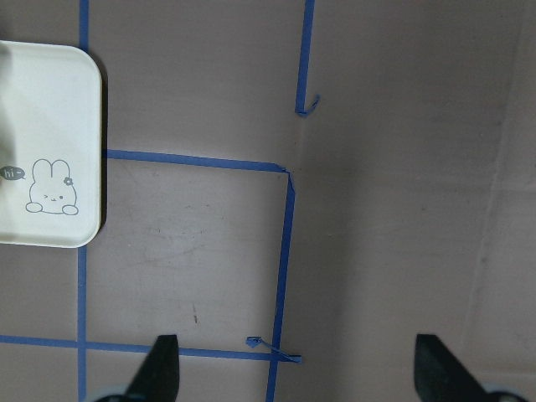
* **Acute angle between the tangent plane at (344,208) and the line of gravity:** 90°
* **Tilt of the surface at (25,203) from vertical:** 89°
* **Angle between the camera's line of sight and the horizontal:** 80°
